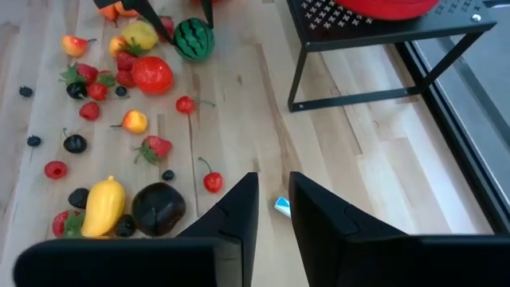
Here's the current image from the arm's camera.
From the camera's view, the hand is located, with respect to the dark berry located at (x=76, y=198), on the right.
In this photo, the way the dark berry must go, left or right, to reach the black perforated stand located at (x=333, y=29) is right.
The vertical direction in the picture that takes the black perforated stand located at (x=333, y=29) to the dark berry is down.
